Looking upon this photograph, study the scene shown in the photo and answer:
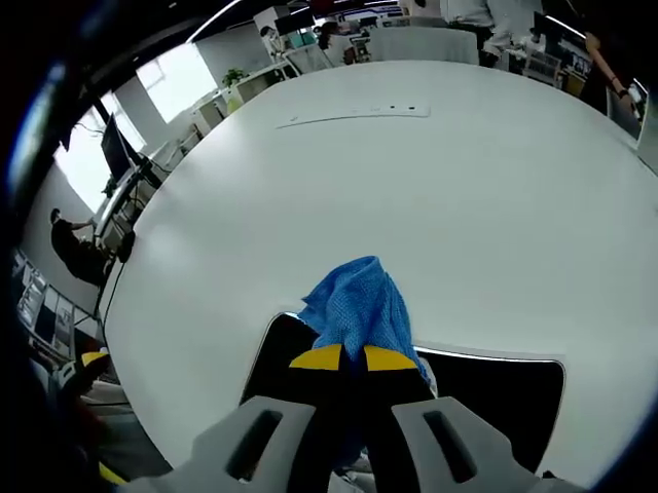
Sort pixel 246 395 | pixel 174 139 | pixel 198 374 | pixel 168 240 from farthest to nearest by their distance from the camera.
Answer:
pixel 174 139 → pixel 168 240 → pixel 198 374 → pixel 246 395

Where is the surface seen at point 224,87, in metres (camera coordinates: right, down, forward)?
(-2.215, -3.134, 2.846)

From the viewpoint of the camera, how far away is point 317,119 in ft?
1.200

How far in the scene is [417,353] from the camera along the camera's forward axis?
12.1 cm

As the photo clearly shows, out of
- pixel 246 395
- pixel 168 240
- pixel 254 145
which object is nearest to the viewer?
pixel 246 395

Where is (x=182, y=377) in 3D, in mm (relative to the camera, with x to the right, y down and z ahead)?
(-168, 136, 155)

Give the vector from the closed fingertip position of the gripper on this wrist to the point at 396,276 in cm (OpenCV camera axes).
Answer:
(3.2, -3.5, 3.3)

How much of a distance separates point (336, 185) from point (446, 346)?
195mm

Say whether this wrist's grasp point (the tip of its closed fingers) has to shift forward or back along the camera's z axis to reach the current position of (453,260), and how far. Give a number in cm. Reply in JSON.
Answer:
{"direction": "forward", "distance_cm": 2.6}

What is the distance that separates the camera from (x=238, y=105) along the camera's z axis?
2769 millimetres

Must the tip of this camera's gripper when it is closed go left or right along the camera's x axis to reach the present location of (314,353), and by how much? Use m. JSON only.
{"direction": "left", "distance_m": 0.023}

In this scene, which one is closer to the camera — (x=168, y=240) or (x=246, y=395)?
(x=246, y=395)

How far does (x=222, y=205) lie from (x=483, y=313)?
1.119ft

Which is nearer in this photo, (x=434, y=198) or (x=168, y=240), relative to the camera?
(x=434, y=198)

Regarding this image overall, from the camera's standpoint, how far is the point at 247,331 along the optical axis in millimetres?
168

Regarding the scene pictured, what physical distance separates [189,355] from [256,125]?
53.4cm

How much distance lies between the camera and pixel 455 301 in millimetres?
137

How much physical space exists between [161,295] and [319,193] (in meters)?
0.265

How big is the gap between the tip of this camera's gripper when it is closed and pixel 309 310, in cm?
3.6

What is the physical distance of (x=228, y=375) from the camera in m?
0.148

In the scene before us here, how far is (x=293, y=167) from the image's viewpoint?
0.284 m

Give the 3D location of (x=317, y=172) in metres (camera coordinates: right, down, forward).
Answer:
(-0.028, -0.099, 0.262)

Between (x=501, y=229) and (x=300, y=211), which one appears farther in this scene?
(x=300, y=211)

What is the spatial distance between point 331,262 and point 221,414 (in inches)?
6.90

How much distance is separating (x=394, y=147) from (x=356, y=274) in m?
0.205

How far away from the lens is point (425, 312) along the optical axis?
0.456ft

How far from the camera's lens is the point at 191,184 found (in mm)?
394
